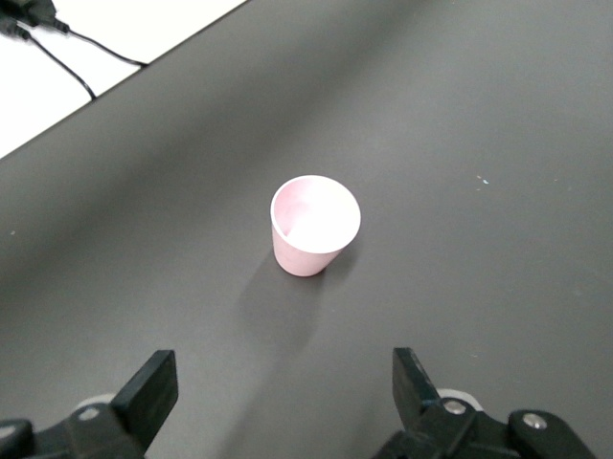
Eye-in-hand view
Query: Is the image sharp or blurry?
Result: Fairly sharp, slightly soft
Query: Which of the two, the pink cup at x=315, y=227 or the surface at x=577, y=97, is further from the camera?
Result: the surface at x=577, y=97
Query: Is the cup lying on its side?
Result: No, the cup is standing upright.
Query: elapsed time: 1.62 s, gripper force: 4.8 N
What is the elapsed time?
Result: The elapsed time is 1.62 s.
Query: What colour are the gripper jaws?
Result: Black
